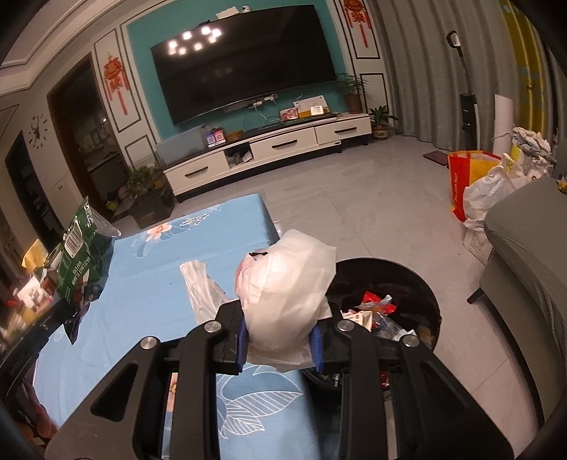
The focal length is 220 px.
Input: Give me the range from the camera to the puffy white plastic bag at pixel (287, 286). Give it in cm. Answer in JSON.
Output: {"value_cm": 8.2}
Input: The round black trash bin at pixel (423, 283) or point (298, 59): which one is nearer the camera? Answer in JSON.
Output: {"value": "round black trash bin at pixel (423, 283)"}
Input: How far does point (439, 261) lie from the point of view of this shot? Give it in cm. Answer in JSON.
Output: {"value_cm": 74.9}
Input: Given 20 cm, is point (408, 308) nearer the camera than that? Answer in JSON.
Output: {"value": false}
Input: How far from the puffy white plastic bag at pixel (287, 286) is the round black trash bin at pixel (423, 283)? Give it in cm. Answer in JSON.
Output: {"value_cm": 28.9}
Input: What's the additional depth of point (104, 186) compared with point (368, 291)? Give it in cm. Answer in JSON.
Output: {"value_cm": 214.6}
